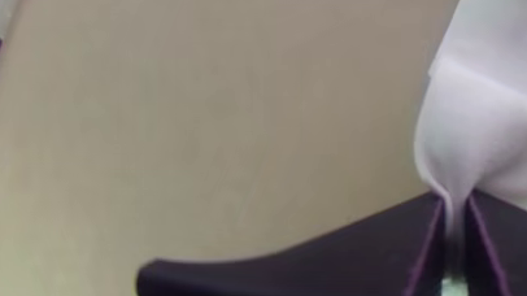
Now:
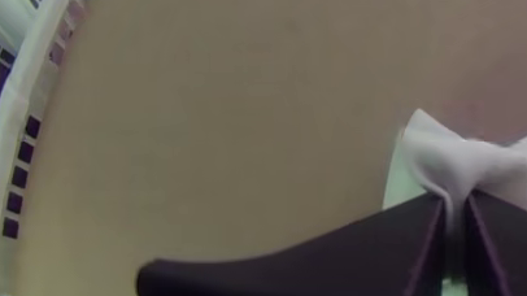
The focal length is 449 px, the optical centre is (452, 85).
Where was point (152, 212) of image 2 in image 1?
[105, 123]
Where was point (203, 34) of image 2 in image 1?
out of view
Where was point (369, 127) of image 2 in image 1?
[364, 7]
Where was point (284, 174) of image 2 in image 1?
[258, 66]
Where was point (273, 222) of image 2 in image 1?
[241, 125]
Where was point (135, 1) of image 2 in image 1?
out of view
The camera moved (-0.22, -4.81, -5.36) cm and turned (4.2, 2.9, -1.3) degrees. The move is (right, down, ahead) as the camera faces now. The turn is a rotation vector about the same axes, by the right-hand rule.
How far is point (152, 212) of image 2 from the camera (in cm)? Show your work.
Match in image 1: (105, 123)
Lens distortion: too large to triangulate
Estimated depth ≈ 21.4 cm
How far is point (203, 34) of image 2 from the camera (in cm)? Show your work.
Match in image 1: out of view, so can't triangulate
Estimated depth ≈ 26.8 cm
